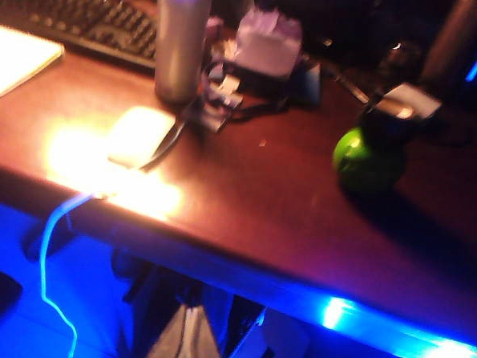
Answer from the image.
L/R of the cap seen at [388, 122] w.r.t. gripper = right
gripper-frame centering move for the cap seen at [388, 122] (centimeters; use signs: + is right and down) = [17.8, 6.9]
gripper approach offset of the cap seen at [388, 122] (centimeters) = 30.1
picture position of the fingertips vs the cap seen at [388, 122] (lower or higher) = lower
